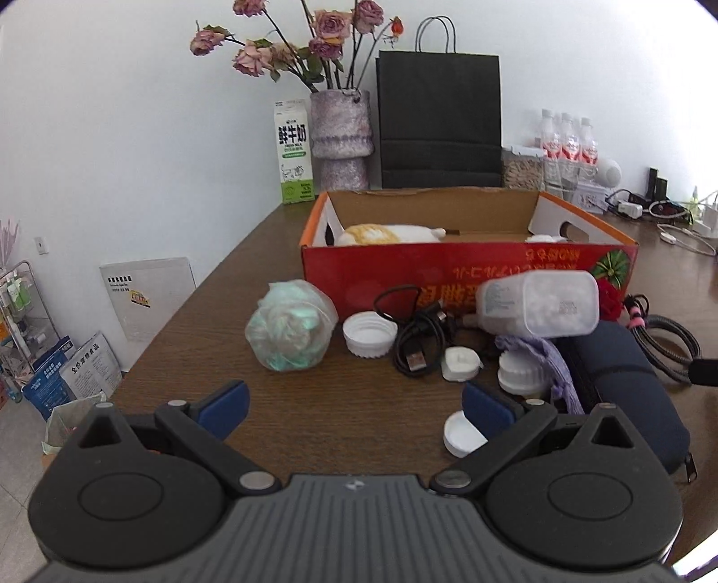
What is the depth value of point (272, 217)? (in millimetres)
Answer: ~640 millimetres.
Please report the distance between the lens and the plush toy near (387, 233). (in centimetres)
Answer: ~32.5 centimetres.
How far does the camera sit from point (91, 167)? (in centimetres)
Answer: ~78.8 centimetres.
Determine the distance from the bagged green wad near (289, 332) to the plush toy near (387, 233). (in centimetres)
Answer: ~15.3 centimetres.
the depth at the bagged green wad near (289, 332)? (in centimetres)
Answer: ~22.4 centimetres.
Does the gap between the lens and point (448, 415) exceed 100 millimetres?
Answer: Yes.
